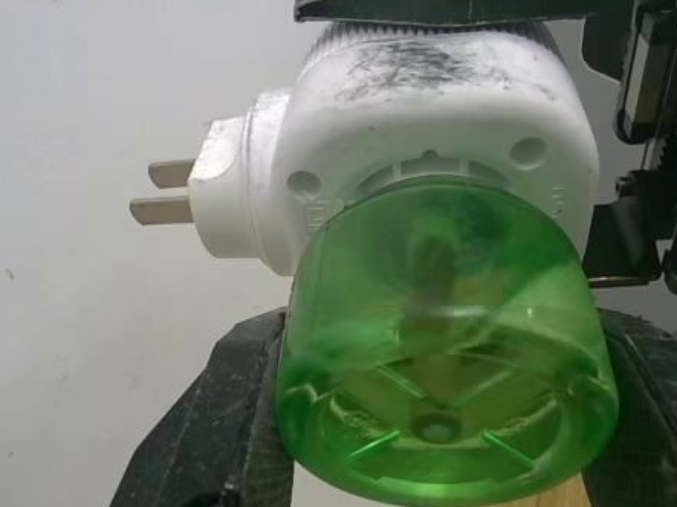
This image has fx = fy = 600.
Q: Length of the straight line joining the surface at column 553, row 336 and the surface at column 442, row 342? In centimetres, please. Number only.
A: 1.2
Q: At what distance from the camera does the surface at column 589, row 330 appear? In centimetres, please. Number only.
A: 6.8
Q: Does the camera see the surface at column 442, row 342 from a shorter distance than the surface at column 526, row 17?
A: Yep.
Q: What's the camera's distance to the surface at column 179, row 417? In centimetres, please. Number only.
A: 6.9
Q: How far into the scene is the surface at column 553, row 336, counting from the camera? In centimetres, please. Number only.
A: 6.5
Q: Estimate the camera's range to the surface at column 546, row 315. In centimetres, please. Number only.
A: 6.6
